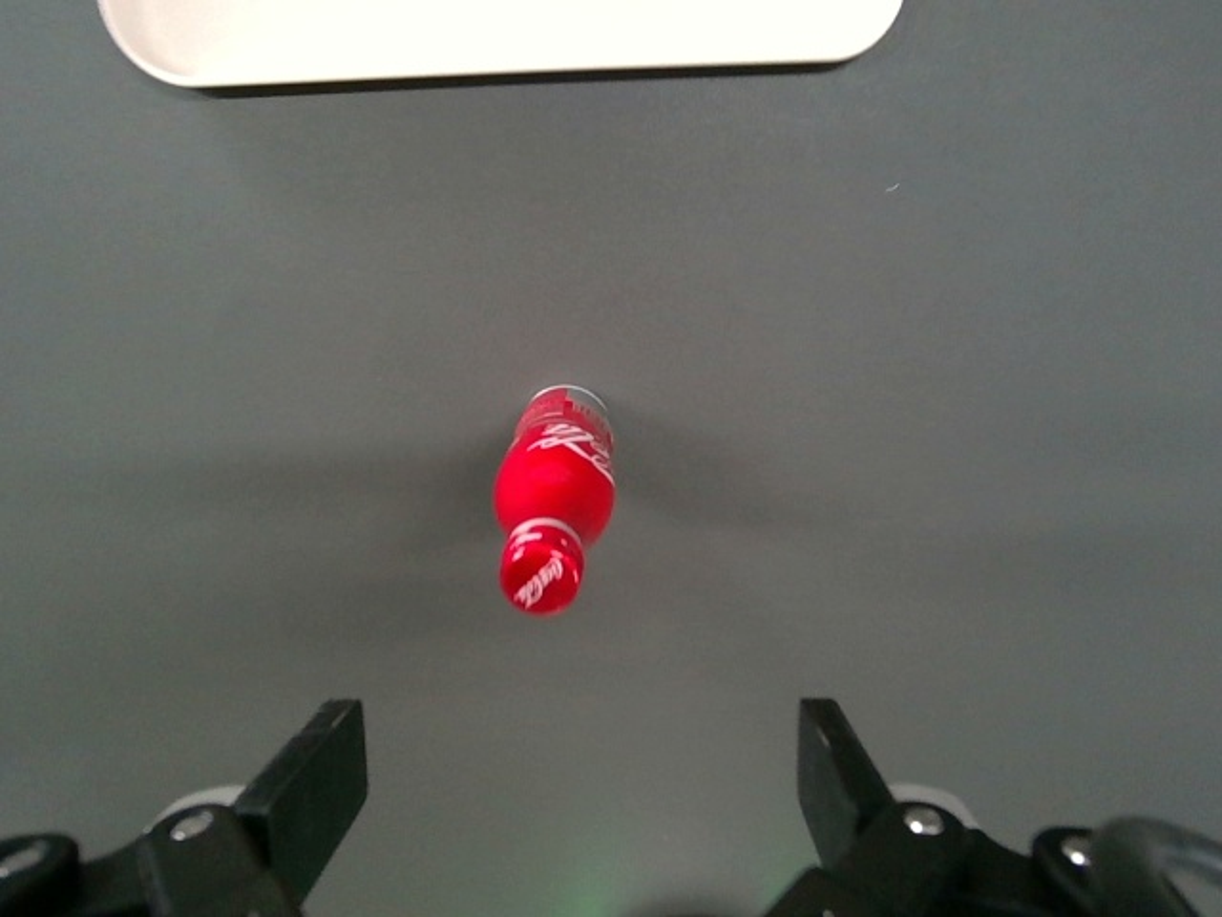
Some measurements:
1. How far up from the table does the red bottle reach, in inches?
Approximately 7.0 in
